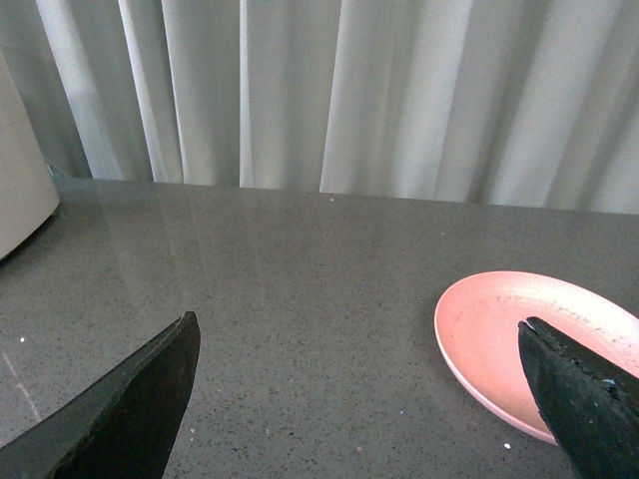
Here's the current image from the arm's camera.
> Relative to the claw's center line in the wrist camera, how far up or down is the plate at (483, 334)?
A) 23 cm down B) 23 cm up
A
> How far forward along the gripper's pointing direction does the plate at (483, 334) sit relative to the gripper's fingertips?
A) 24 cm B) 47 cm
A
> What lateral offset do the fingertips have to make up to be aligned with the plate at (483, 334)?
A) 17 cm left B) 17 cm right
B
